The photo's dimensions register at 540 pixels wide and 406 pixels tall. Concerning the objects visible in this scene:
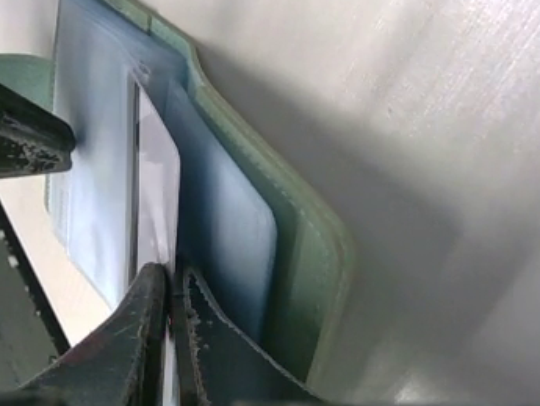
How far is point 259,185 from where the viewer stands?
128mm

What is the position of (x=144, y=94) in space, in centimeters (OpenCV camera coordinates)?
(-3.1, -2.7, 14.9)

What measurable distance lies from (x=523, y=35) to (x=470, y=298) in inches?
1.71

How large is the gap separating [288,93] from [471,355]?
6.2cm

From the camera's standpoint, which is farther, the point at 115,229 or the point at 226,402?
the point at 115,229

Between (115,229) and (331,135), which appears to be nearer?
(331,135)

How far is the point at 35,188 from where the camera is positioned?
0.877 feet

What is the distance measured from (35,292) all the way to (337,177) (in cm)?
21.8

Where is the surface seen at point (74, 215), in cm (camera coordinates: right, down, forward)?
(-7.0, 0.5, 21.3)

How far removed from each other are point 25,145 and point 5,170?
0.051 ft

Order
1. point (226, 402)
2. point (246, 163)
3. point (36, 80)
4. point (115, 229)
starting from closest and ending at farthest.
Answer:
1. point (226, 402)
2. point (246, 163)
3. point (115, 229)
4. point (36, 80)

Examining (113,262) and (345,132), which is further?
(113,262)

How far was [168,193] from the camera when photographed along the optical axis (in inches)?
5.49

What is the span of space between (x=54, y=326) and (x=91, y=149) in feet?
0.418

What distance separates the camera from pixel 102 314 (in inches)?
9.17

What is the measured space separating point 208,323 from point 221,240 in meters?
0.034

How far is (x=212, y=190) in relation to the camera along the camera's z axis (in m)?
0.135

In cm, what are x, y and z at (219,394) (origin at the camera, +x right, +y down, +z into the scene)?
(-0.6, 2.3, 7.5)

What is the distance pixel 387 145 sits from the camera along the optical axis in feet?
0.381

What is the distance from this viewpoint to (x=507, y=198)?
101 mm

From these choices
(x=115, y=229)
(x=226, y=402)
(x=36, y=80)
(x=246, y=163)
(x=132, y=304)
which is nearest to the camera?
(x=226, y=402)

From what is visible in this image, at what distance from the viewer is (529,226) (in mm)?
99

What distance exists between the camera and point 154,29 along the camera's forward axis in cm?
16.1
